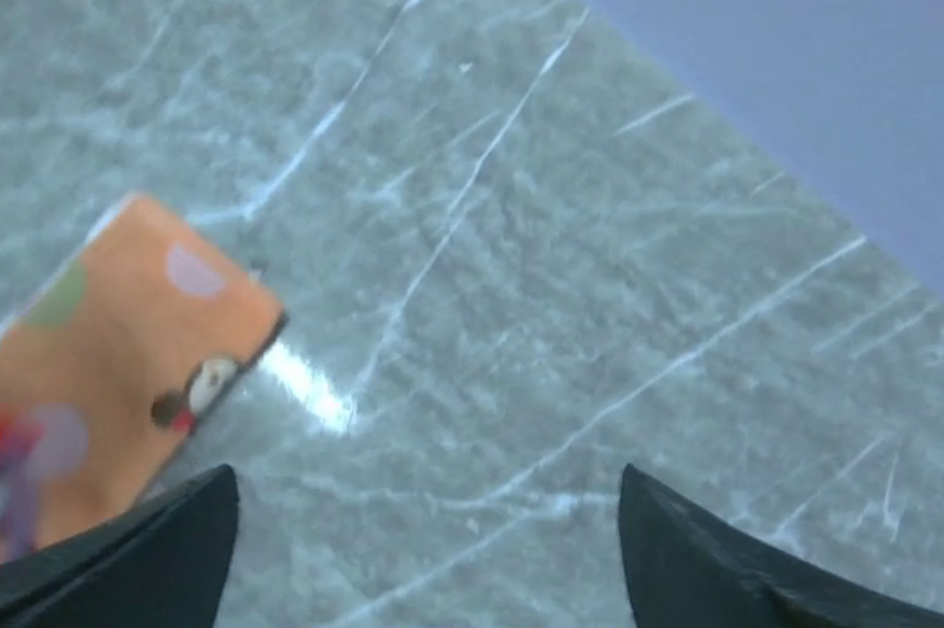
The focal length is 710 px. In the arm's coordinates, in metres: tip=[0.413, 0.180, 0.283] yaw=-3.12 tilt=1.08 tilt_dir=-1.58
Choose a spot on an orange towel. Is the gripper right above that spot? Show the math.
Orange towel: pixel (136, 338)
Going straight down, the gripper lands at: (413, 523)
Gap right in the picture ≈ -0.167 m
Gap up in the picture ≈ 0.108 m
Picture right, in the arm's axes = (cos(yaw), sin(yaw)) = (cos(-3.12), sin(-3.12)) = (-1.000, -0.022)
Picture up, in the arm's axes = (-sin(yaw), cos(yaw)) = (0.022, -1.000)
Move = gap right × picture right + gap up × picture up = -0.167 × (-1.000, -0.022) + 0.108 × (0.022, -1.000) = (0.169, -0.104) m
New position = tip + move = (0.413, 0.180) + (0.169, -0.104) = (0.582, 0.076) m
Length of the move = √(0.169² + (-0.104)²) = 0.198 m
Lined up (within 0.02 m)? 0.198 ≥ 0.02, so no
